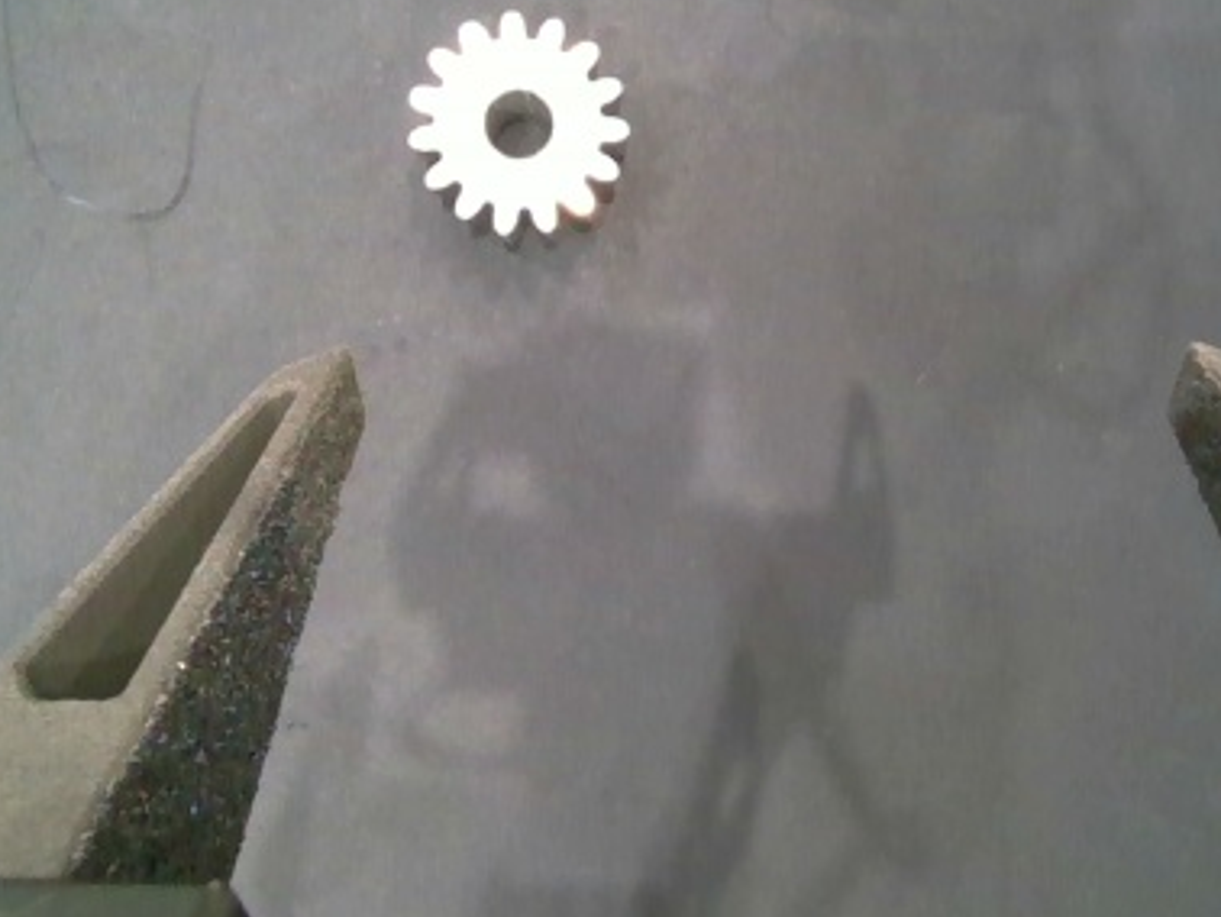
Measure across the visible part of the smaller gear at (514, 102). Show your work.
Actual size ≈ 4.6 cm
Endpoints: (501, 22), (535, 226)
Apparent size = √((535 − 501)² + (226 − 22)²) = 207 px
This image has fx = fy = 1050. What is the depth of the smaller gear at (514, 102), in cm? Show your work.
Distance from the camera = focal length × actual size / apparent size = 1050 × 4.6 / 207 = 23.3 cm
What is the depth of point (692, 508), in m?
0.277
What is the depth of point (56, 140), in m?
0.259
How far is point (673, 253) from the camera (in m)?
0.271
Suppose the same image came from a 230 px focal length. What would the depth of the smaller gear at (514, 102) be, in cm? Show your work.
Distance from the camera = focal length × actual size / apparent size = 230 × 4.6 / 207 = 5.1 cm
